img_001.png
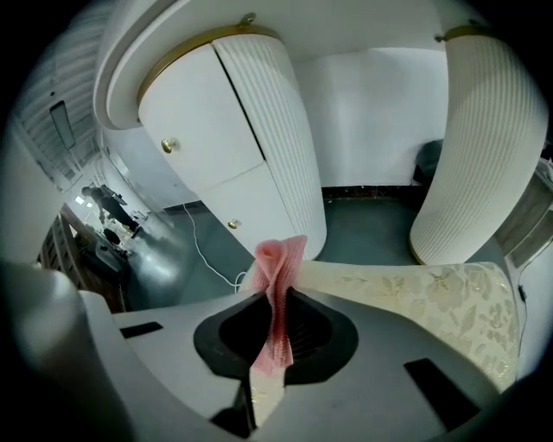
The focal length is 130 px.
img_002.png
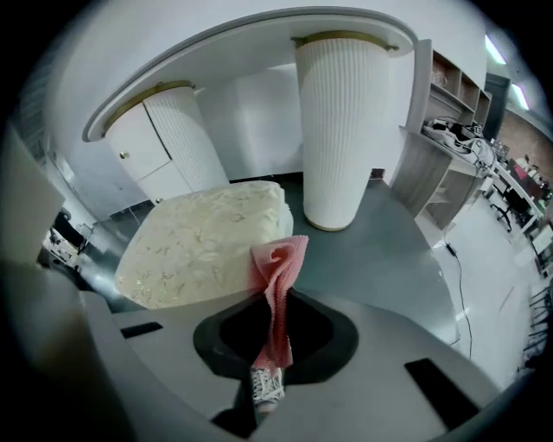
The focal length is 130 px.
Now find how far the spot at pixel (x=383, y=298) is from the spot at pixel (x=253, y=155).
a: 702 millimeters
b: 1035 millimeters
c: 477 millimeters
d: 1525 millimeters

b

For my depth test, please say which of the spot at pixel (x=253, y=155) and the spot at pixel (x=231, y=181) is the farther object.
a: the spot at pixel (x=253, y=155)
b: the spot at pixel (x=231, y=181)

b

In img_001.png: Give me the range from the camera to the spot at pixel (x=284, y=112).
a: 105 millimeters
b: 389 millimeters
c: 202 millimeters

c

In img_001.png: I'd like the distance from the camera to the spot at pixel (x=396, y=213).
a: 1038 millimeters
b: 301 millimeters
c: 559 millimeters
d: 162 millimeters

c

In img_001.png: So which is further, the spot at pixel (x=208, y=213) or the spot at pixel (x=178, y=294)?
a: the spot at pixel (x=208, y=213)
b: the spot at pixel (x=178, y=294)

a

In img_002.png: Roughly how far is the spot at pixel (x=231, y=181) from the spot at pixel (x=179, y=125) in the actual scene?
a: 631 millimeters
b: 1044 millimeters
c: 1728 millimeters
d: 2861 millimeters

a

